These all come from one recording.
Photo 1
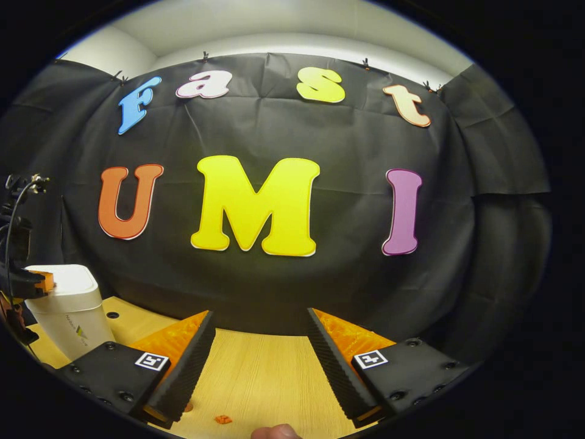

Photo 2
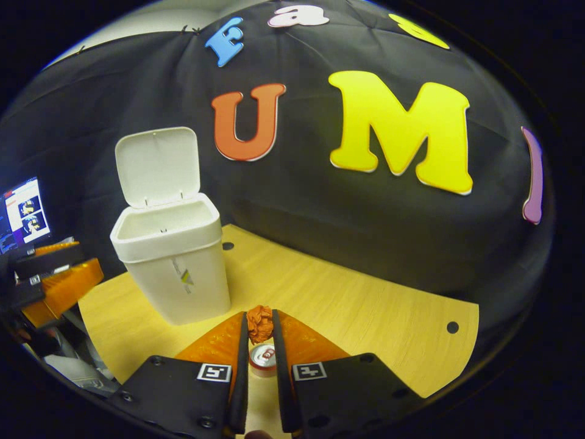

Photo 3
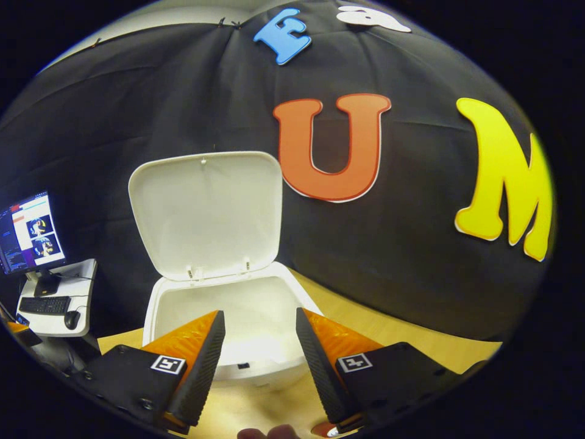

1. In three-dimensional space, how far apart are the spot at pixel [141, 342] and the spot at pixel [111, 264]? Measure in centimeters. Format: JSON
{"answer_cm": 56.3}
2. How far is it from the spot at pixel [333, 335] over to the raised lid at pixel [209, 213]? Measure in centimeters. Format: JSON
{"answer_cm": 21.6}
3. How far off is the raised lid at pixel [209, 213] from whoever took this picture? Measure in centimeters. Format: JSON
{"answer_cm": 24.0}
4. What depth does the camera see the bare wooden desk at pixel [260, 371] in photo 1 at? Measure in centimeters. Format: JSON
{"answer_cm": 38.0}
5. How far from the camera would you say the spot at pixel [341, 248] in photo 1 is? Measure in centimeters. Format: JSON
{"answer_cm": 53.3}
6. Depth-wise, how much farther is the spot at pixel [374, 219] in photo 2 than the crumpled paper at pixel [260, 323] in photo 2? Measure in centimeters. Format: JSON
{"answer_cm": 37.0}
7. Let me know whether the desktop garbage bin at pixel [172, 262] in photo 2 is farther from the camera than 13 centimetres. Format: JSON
{"answer": true}
